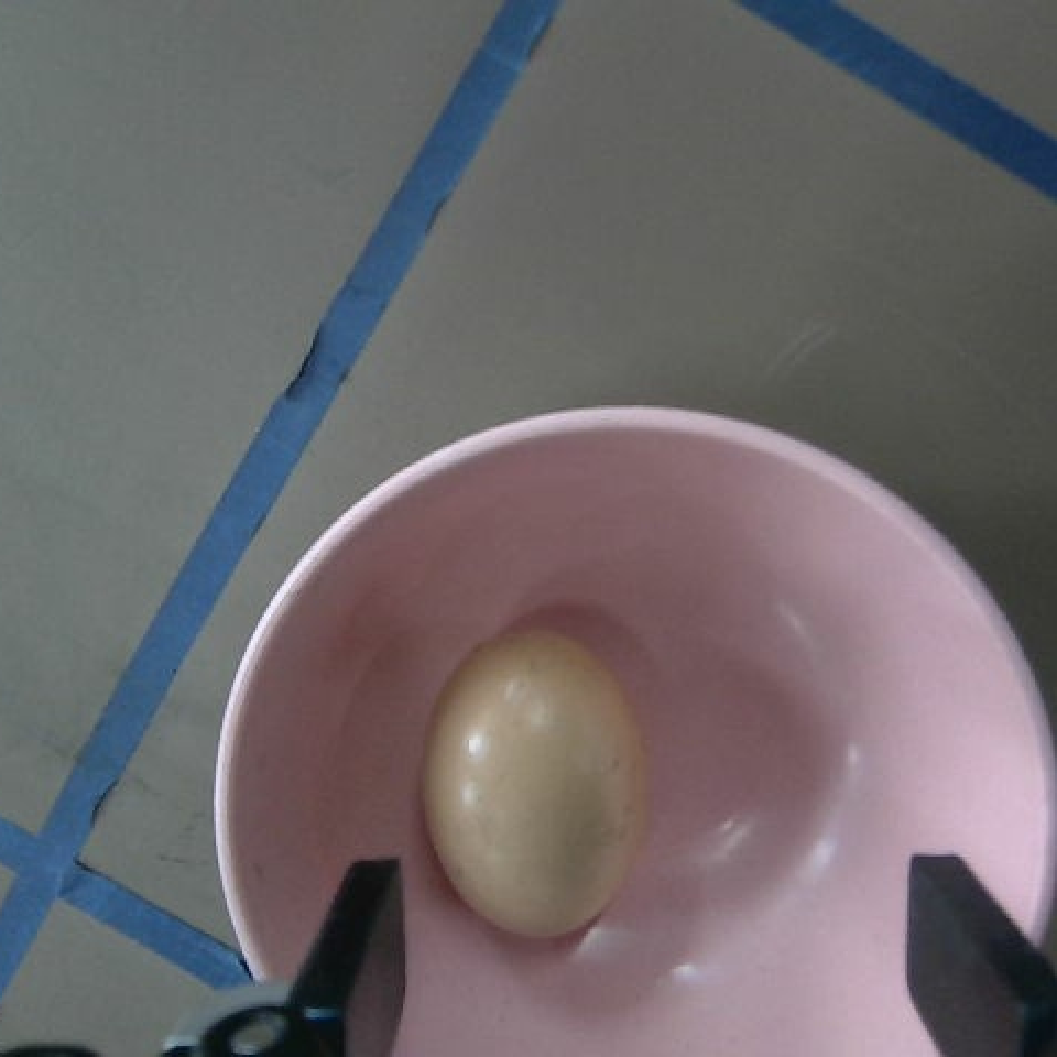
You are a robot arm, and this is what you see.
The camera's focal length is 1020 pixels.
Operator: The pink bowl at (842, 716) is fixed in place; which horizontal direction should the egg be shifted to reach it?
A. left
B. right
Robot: B. right
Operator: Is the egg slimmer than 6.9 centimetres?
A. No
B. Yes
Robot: B. Yes
